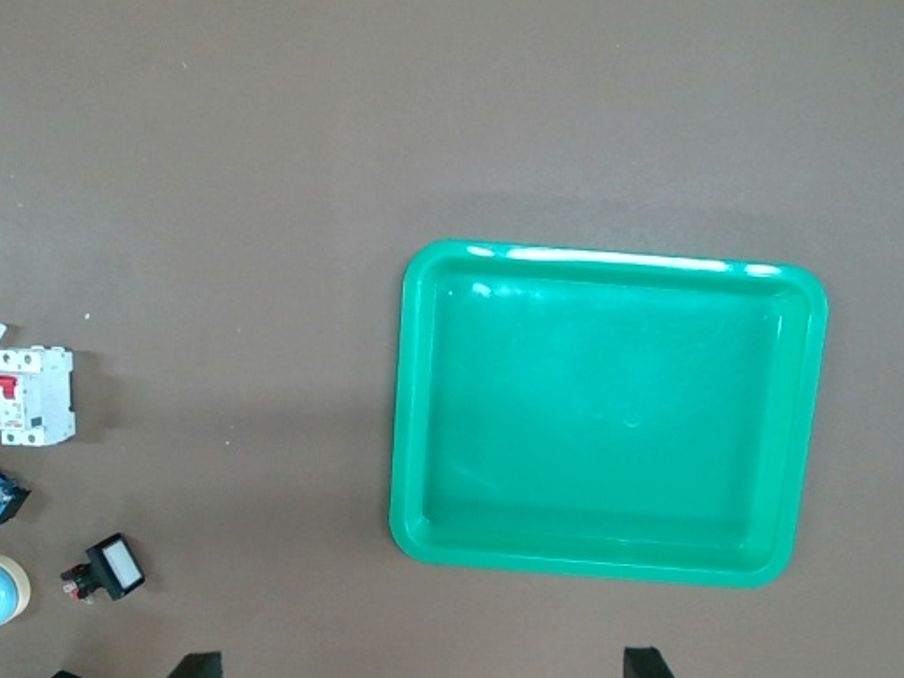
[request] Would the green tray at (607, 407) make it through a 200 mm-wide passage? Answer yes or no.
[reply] no
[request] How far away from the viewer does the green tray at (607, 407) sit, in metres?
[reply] 0.568 m
